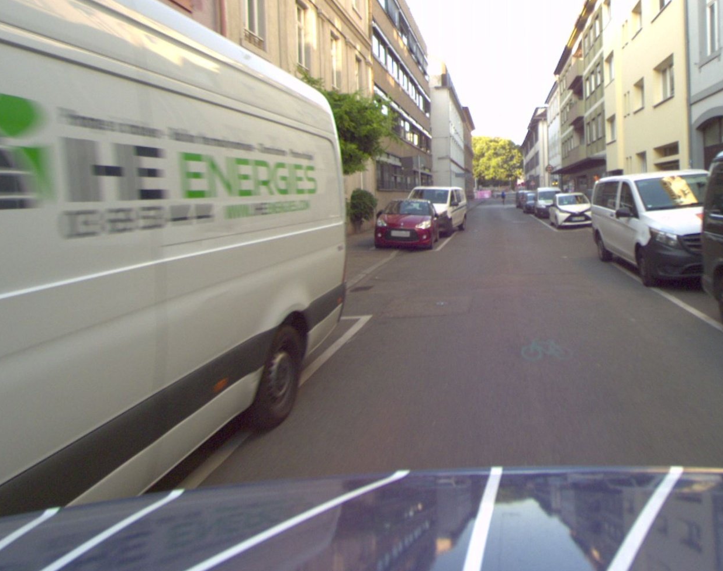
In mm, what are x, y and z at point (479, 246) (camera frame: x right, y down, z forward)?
(3730, -1146, 16292)

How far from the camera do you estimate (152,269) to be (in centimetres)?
269

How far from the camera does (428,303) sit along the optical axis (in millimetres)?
8633

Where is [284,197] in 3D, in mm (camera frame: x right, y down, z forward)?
(-502, -627, 3965)

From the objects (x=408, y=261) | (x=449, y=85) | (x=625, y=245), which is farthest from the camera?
(x=449, y=85)

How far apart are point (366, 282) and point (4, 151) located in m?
9.56

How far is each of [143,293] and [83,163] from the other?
0.61m

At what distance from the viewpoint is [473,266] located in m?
12.1

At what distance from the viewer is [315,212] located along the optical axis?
4614 mm

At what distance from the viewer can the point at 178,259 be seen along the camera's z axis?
285 centimetres

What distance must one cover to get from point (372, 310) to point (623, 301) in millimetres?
3819

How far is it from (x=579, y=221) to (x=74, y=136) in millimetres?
20468

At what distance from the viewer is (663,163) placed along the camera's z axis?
16172 millimetres

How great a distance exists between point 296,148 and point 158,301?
6.26ft

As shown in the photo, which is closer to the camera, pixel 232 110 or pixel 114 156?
pixel 114 156

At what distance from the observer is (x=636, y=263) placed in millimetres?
8008

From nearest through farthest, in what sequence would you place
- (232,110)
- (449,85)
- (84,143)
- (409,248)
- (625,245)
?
(84,143)
(232,110)
(625,245)
(409,248)
(449,85)

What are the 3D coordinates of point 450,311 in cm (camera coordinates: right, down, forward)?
(135, 39, 784)

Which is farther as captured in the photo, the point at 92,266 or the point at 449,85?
the point at 449,85

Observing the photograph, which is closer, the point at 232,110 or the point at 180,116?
the point at 180,116

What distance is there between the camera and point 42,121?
6.99 feet

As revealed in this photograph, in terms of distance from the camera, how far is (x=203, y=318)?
3.06 m

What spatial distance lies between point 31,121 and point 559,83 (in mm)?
49080
